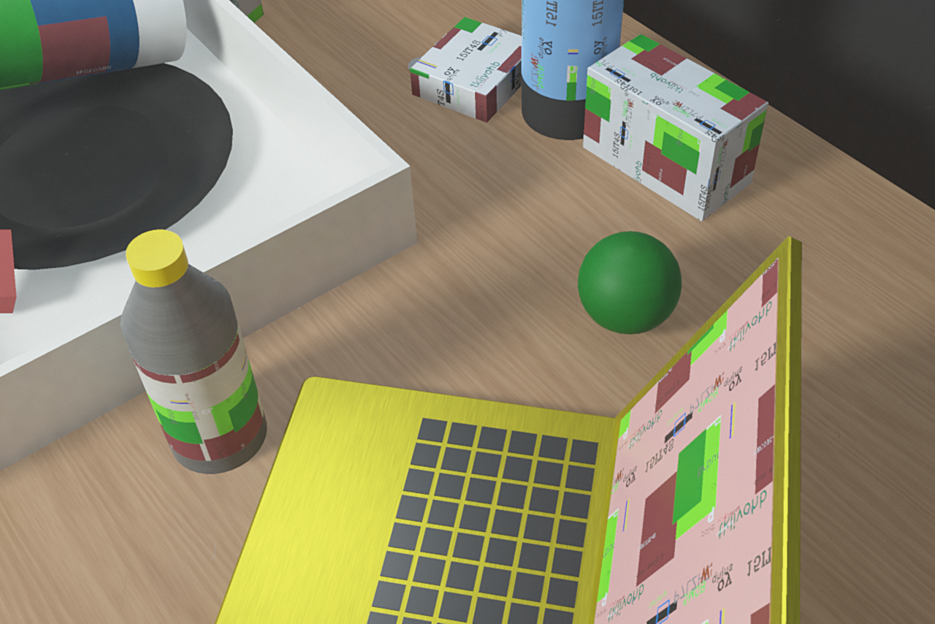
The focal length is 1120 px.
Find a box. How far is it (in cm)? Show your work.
Position in the image: (673, 125)
Opposite edges: (586, 81), (753, 171)
Apparent span = √((753 − 586)² + (171 − 81)²) = 190 px
Physical span ≈ 14.2 cm
Depth = focal length × physical span / apparent span = 1120 × 14.2 / 190 = 83.7 cm
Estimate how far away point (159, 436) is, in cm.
72.1
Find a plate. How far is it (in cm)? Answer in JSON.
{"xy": [106, 161], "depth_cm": 88.8}
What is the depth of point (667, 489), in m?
0.583
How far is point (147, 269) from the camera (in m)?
0.585
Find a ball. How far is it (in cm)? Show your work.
Position in the image: (630, 283)
Opposite edges: (593, 319), (666, 246)
Apparent span = √((666 − 593)² + (319 − 246)²) = 103 px
Physical span ≈ 6.7 cm
Depth = focal length × physical span / apparent span = 1120 × 6.7 / 103 = 72.9 cm
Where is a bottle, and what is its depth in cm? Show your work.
Position in the image: (191, 357)
Opposite edges: (138, 371), (239, 330)
Apparent span = √((239 − 138)² + (371 − 330)²) = 109 px
Physical span ≈ 6.0 cm
Depth = focal length × physical span / apparent span = 1120 × 6.0 / 109 = 61.7 cm
